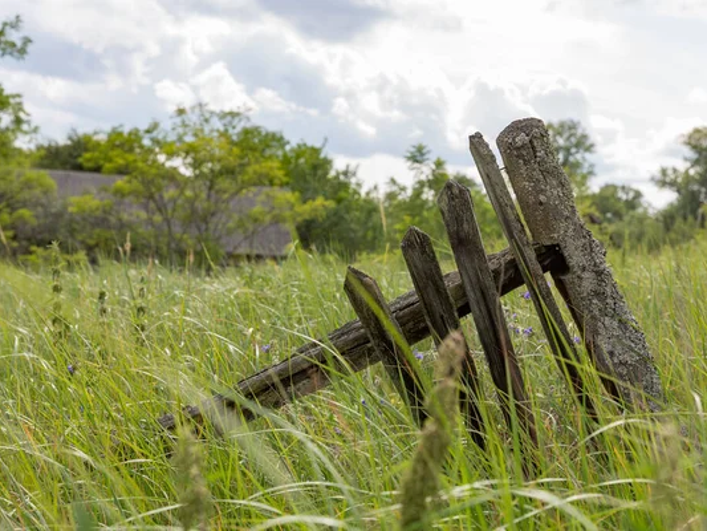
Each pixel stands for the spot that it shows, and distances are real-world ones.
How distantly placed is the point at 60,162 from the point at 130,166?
33.3 m

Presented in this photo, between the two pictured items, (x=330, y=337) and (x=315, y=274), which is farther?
(x=315, y=274)

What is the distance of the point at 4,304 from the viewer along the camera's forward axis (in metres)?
6.15

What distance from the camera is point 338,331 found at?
99.5 inches

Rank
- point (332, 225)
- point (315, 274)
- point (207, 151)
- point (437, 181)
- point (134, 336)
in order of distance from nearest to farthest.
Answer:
point (134, 336), point (315, 274), point (437, 181), point (207, 151), point (332, 225)

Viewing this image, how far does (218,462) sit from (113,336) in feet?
4.69

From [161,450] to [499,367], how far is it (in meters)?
1.21

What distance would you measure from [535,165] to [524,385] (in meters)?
0.76

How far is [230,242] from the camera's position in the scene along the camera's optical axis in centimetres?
2771

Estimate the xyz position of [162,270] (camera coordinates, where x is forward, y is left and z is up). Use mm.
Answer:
(7107, 1819, -44)

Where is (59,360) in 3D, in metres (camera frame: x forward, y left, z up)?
(3.12, 1.23, -0.40)

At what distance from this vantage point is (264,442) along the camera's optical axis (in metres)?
2.55

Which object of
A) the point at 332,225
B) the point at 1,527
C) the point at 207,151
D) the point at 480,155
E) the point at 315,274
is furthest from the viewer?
the point at 332,225

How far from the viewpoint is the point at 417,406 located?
2.34m

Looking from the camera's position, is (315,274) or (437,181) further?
(437,181)

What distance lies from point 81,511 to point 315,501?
1.06 meters

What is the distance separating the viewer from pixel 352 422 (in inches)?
102

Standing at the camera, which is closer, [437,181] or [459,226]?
[459,226]

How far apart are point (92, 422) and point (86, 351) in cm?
118

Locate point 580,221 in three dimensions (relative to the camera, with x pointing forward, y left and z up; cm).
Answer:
(258, -79, 16)

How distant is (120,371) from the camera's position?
317cm

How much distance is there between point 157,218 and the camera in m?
21.5

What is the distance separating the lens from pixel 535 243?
2569 millimetres
